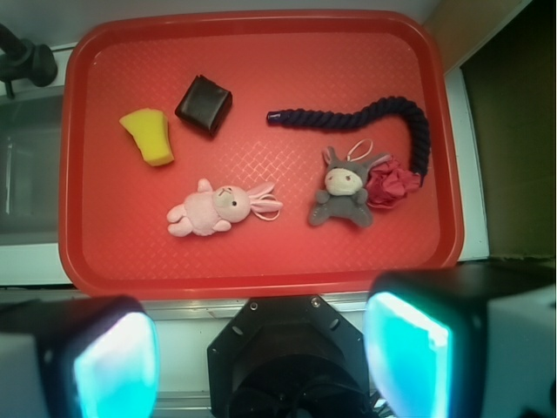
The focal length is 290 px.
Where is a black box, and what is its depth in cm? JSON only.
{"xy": [203, 104], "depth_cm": 28.1}
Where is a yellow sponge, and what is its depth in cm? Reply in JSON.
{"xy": [149, 137], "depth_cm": 27.3}
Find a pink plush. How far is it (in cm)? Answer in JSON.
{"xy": [213, 209], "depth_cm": 26.3}
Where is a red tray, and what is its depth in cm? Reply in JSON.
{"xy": [262, 277], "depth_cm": 28.6}
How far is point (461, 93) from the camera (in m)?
0.320
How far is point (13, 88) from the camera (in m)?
0.310
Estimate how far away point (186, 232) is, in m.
0.266
